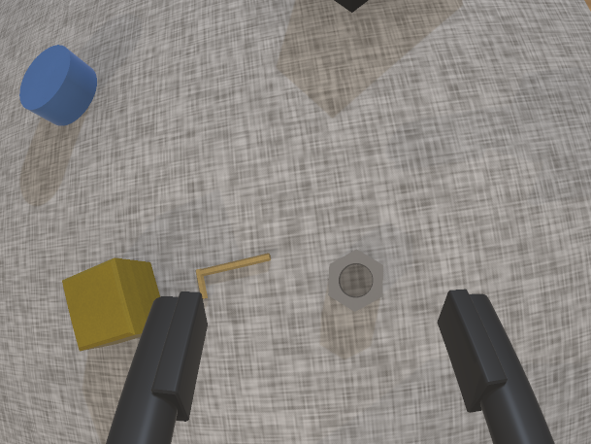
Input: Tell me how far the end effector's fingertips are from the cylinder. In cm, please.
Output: Approximately 16.5 cm.
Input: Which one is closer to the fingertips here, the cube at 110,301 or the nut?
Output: The closer one is the nut.
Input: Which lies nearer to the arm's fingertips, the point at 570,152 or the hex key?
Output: The hex key.
